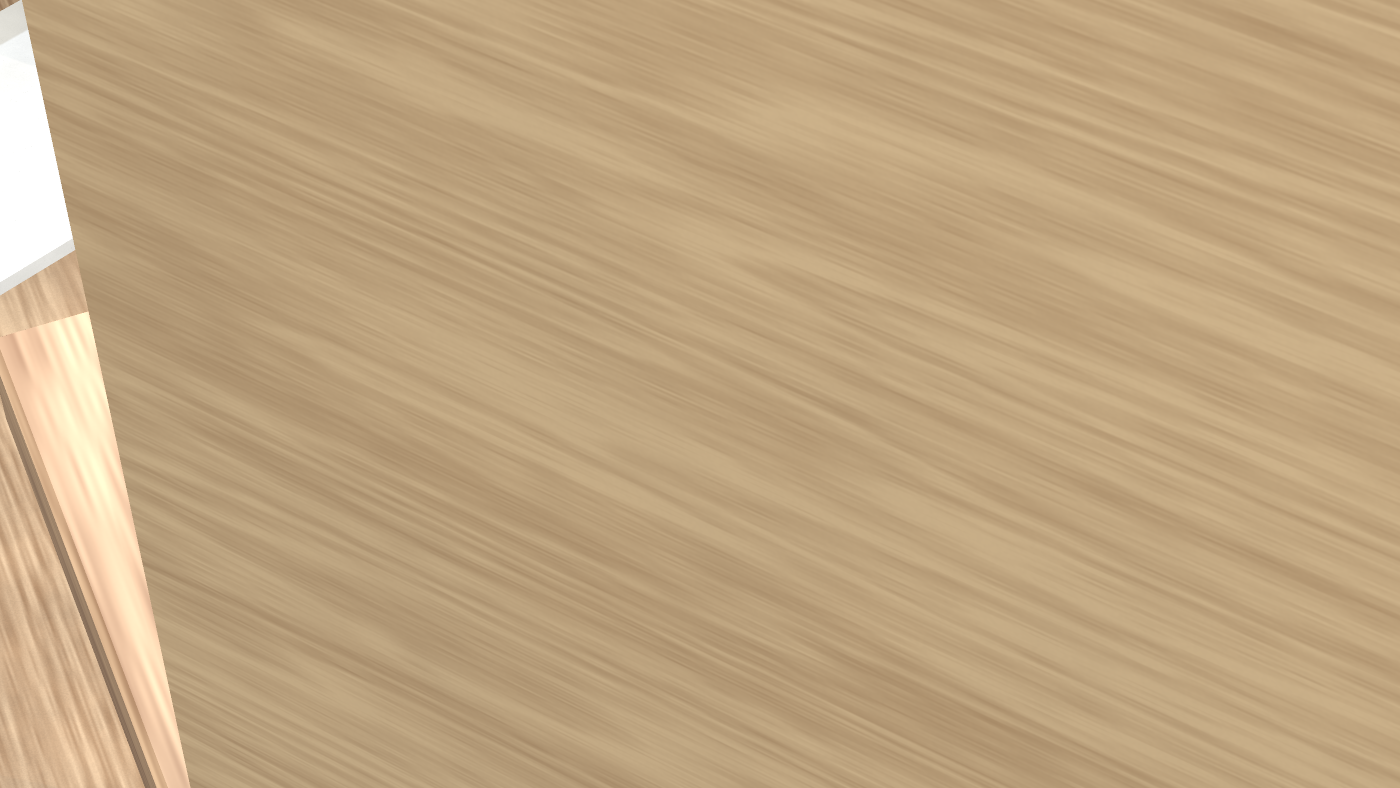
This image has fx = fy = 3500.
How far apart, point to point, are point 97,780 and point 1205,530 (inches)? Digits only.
45.2
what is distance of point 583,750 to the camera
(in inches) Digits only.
23.3
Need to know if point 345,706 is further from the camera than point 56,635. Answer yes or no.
No
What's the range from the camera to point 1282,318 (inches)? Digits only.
17.0
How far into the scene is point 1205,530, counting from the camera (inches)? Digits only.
18.3
